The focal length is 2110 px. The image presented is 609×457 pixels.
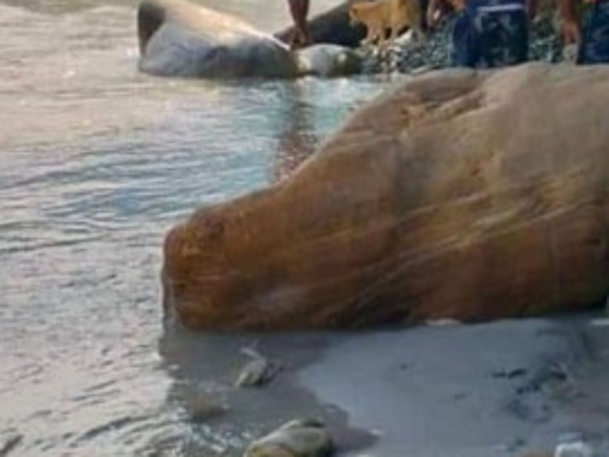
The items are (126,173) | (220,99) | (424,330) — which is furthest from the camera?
(220,99)

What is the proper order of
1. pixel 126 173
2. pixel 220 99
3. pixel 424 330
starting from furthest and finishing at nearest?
pixel 220 99
pixel 126 173
pixel 424 330

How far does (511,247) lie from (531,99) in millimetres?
656

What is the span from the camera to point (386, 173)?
8.41 metres

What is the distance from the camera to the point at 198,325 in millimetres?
8613

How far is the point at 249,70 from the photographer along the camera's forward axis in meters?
17.5

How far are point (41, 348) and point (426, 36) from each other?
989 cm

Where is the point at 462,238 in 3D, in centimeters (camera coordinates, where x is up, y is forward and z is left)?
(-4, 832, -62)

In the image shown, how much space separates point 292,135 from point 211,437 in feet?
22.5

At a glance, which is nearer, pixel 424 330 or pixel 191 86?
pixel 424 330

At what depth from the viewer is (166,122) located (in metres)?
14.9

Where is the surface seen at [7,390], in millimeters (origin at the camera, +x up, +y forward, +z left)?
(-607, 7950, 1109)

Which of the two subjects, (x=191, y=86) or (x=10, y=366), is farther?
(x=191, y=86)

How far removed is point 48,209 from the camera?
37.8ft

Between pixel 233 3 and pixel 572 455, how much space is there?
815 inches

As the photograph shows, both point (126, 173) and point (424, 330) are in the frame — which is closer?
point (424, 330)

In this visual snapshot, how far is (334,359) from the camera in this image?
8.03 meters

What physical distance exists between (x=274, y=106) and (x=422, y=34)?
3.03 m

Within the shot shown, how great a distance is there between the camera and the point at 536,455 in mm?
6559

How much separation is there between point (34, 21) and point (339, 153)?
16.6 metres

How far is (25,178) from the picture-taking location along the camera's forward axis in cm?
1260

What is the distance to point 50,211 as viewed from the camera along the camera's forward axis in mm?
11437

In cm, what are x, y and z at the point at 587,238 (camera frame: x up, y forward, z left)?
(-4, 832, -112)
